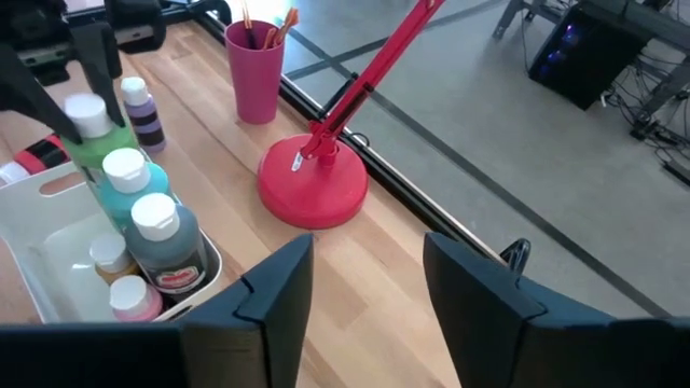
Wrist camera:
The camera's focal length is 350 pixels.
<question>Given the surface at (473, 41) and the surface at (626, 59), return the one farther from the camera.</question>
<answer>The surface at (473, 41).</answer>
<question>What's the depth to the surface at (141, 133)?</question>
<answer>About 1.4 feet.</answer>
<question>What's the camera depth reading for the surface at (385, 280)?</question>
<answer>About 1.4 feet.</answer>
<question>distance camera the surface at (394, 75)</question>
<answer>About 7.1 feet.</answer>
<question>Please compute the straight-line distance between the surface at (394, 75) and the surface at (626, 59).</question>
<answer>About 4.4 feet.</answer>
